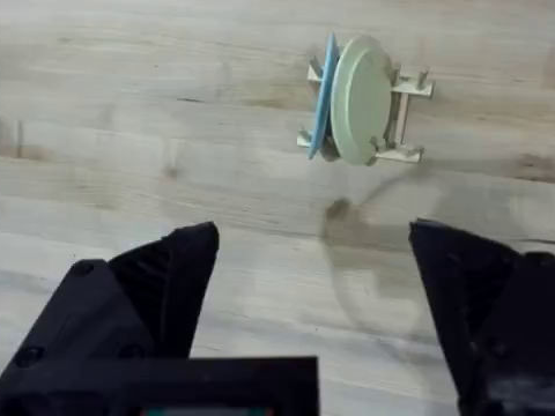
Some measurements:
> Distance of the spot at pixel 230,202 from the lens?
0.473 m.
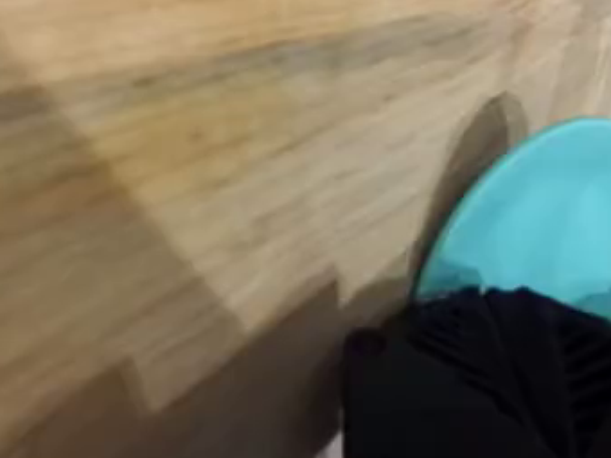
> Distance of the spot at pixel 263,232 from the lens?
0.123 m.
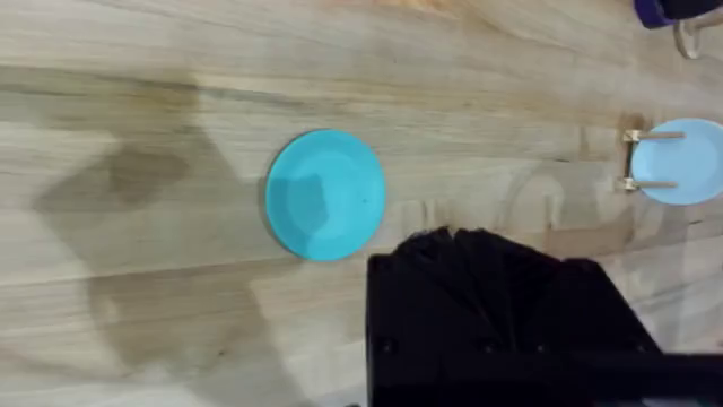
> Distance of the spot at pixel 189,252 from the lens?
0.314 m.
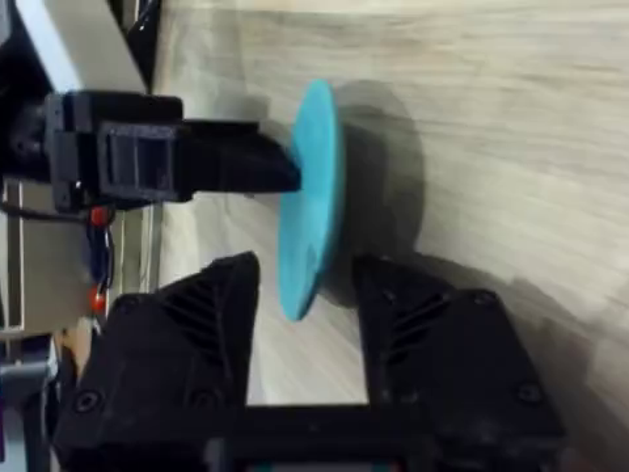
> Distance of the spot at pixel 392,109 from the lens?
0.216 m.
